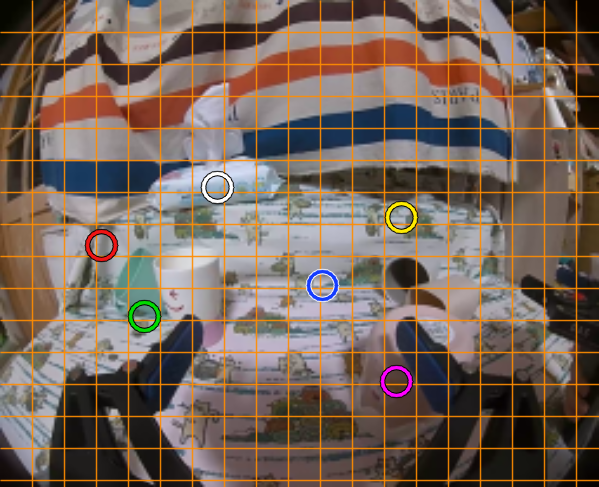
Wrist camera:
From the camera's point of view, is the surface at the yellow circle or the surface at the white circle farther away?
The surface at the yellow circle is further away.

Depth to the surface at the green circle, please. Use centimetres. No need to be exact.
Roughly 29 cm from the viewpoint.

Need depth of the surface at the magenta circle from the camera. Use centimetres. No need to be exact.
Depth: 11 cm.

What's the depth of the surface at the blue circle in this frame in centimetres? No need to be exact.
Estimated at 40 cm.

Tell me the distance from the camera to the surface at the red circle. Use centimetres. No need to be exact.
About 30 cm.

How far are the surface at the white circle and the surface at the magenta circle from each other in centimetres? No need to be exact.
~32 cm

